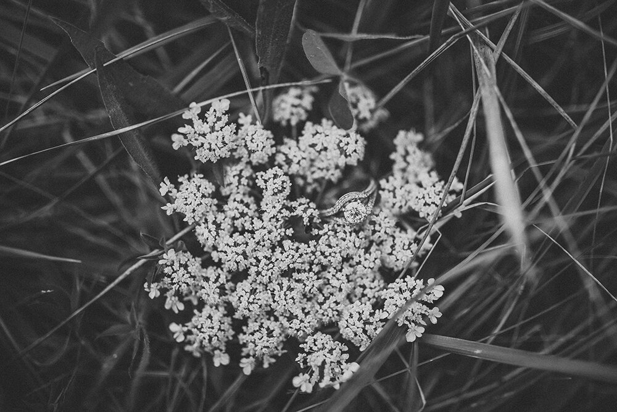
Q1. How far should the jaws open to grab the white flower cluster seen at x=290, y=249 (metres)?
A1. That'd be about 0.090 m.

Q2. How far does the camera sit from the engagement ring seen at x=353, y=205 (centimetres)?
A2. It's 18.3 cm away.

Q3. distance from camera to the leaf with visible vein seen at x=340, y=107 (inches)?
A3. It's about 7.6 in away.

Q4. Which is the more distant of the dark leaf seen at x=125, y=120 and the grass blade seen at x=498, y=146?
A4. My answer is the dark leaf.

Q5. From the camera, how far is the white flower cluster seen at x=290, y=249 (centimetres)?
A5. Roughly 18.2 cm from the viewpoint.

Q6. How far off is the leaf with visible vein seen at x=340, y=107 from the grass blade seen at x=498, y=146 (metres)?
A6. ~0.061 m

